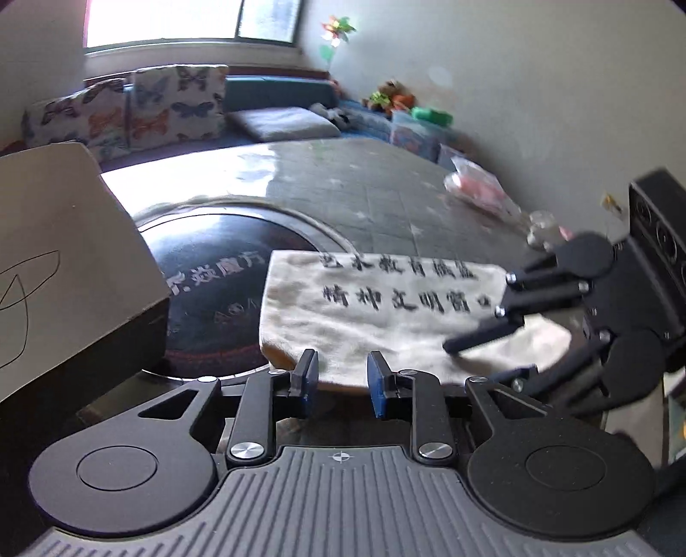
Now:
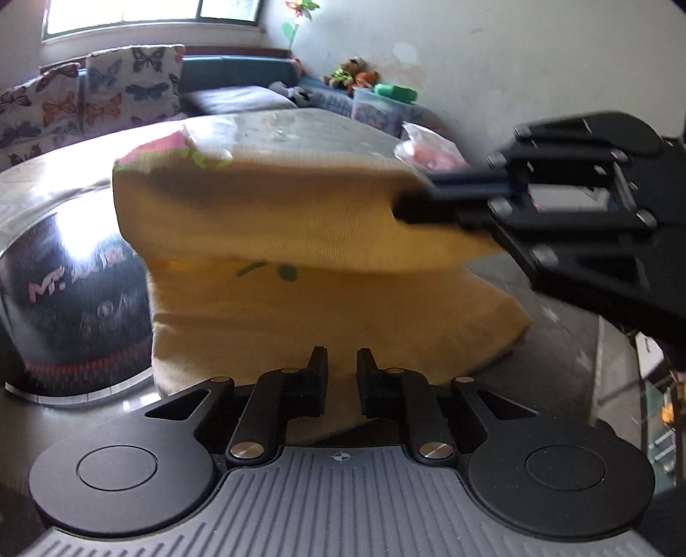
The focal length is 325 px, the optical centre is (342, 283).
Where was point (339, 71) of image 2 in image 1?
[376, 93]
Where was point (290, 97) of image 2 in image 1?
[330, 119]
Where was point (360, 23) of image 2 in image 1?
[396, 46]
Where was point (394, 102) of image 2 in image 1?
[431, 126]
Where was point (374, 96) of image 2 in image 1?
[412, 120]
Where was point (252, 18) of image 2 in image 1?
[289, 39]
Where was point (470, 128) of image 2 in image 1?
[503, 151]
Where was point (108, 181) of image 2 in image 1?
[200, 199]
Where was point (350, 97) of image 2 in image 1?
[389, 119]
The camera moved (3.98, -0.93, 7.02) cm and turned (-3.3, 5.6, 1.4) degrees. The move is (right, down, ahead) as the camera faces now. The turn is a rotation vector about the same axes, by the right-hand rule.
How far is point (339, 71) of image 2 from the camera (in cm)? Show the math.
In image 1: (376, 93)
Lens distortion: too large to triangulate
Depth: about 188.6 cm
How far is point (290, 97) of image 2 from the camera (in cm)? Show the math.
In image 1: (330, 119)
Lens distortion: too large to triangulate
Depth: about 184.2 cm
